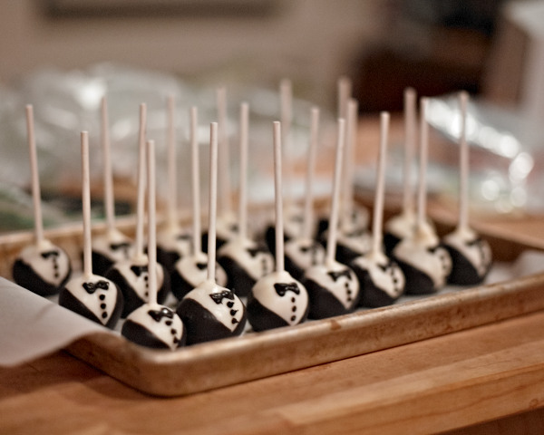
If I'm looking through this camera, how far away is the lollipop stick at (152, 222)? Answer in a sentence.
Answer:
That's 73.0 centimeters.
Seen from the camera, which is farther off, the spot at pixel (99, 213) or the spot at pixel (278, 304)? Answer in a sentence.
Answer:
My answer is the spot at pixel (99, 213).
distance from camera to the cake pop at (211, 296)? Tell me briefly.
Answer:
About 75.0 centimeters.
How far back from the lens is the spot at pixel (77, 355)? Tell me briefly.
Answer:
72.9 centimeters, roughly.
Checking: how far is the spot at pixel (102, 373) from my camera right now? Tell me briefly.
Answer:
71.0 centimeters from the camera.
